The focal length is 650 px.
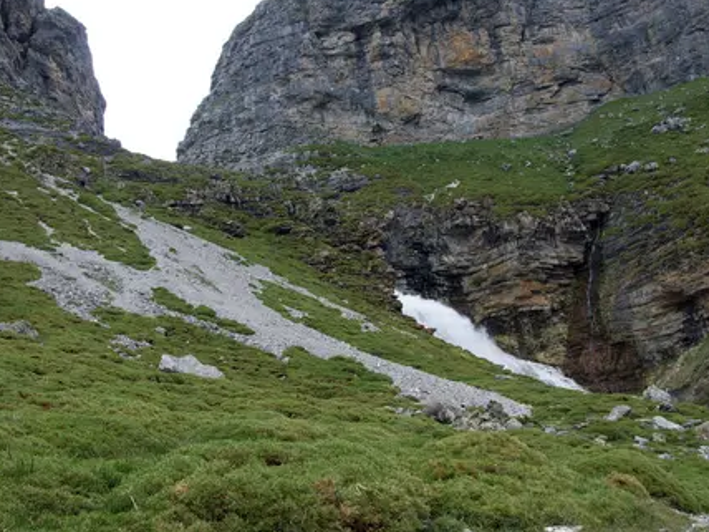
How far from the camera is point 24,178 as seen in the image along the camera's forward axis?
74297 millimetres

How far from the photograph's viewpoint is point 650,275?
200 feet

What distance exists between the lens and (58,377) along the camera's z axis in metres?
25.7

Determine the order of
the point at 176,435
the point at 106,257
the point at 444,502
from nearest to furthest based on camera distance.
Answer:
the point at 444,502
the point at 176,435
the point at 106,257

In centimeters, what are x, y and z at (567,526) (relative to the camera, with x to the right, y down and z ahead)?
(501, 613, 1564)

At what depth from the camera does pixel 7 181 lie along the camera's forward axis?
71429mm

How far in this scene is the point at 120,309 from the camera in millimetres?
44127

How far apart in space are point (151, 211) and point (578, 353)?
51175 mm

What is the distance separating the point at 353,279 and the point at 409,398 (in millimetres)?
37778

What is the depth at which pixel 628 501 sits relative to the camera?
690 inches

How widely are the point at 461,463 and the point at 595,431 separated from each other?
1556cm

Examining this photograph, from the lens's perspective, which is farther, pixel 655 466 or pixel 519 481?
pixel 655 466

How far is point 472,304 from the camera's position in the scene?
7395 cm

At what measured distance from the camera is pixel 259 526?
12.7 m

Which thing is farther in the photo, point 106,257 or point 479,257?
point 479,257

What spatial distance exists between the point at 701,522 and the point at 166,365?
24.6 meters

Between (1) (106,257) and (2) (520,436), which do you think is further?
(1) (106,257)

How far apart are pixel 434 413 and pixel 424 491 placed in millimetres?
16841

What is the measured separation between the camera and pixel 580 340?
66.4m

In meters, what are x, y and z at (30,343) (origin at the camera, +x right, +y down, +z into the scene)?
(-15.66, 3.77, 31.38)

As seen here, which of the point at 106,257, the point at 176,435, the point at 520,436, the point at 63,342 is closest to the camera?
the point at 176,435

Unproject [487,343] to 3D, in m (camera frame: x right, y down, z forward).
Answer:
(14.13, 8.26, 69.86)

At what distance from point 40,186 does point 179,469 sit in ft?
226
